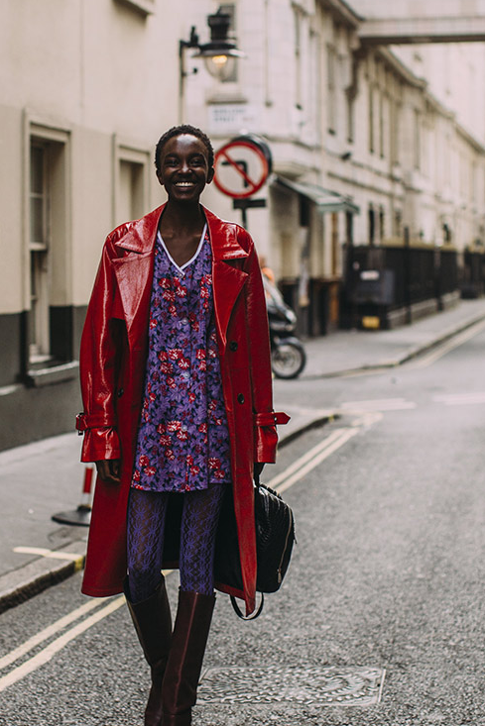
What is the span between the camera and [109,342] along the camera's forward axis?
13.2 feet

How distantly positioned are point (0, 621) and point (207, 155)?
115 inches

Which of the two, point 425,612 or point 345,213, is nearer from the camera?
point 425,612

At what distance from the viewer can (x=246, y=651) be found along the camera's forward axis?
5402 millimetres

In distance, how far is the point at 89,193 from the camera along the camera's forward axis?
12372 mm

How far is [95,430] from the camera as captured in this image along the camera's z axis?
3.98 m

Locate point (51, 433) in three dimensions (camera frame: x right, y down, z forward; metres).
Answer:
(-1.80, 0.66, 11.54)

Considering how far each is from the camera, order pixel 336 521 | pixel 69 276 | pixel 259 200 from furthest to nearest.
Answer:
pixel 259 200 → pixel 69 276 → pixel 336 521

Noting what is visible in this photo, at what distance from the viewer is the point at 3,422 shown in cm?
1039

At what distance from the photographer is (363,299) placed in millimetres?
30798

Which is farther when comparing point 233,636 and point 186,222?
point 233,636

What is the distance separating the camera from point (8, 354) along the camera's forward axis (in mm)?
10545

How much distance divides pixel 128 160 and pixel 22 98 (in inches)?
111

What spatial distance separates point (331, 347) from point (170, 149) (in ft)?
69.6

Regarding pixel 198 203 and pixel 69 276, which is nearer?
pixel 198 203

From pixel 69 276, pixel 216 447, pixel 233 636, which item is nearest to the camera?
pixel 216 447

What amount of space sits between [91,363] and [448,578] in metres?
3.27

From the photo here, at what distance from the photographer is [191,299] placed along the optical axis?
159 inches

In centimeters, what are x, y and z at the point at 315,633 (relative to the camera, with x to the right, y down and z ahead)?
(34, 124, 565)

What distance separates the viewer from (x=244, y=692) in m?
4.83

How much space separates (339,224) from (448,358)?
361 inches

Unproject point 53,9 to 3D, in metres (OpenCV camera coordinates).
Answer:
(-1.77, -3.31, 11.33)

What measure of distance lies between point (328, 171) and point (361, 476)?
66.8 ft
